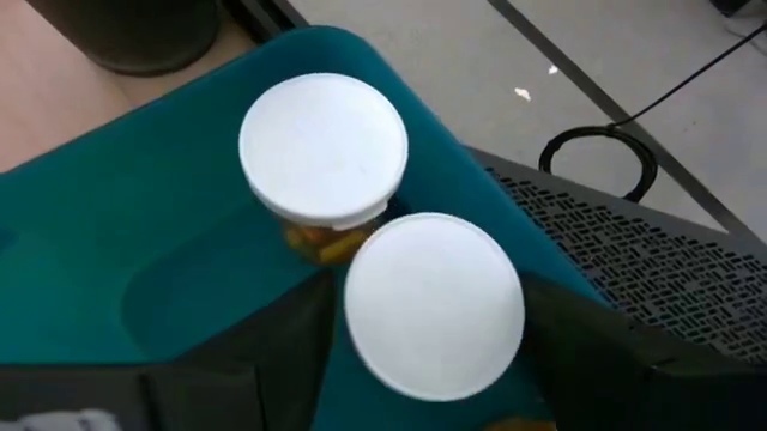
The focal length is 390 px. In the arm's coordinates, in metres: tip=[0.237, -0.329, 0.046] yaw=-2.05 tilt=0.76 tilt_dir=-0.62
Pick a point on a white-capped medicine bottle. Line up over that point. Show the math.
White-capped medicine bottle: pixel (434, 302)
Where the gripper would land: (423, 282)
Offset right in the picture ≈ -0.003 m
Offset up in the picture ≈ -0.009 m
Picture right, in the arm's axes = (cos(yaw), sin(yaw)) = (cos(-2.05), sin(-2.05)) = (-0.461, -0.887)
Picture up, in the arm's axes = (-sin(yaw), cos(yaw)) = (0.887, -0.461)
Move = offset right · picture right + offset up · picture up = -0.003 · (-0.461, -0.887) + (-0.009) · (0.887, -0.461) = (-0.007, 0.007) m
Target = tip + move = (0.237, -0.329) + (-0.007, 0.007) = (0.230, -0.322) m
Length of the move = √((-0.007)² + 0.007²) = 0.010 m
Lined up already (within 0.02 m)? 0.010 < 0.02, so yes
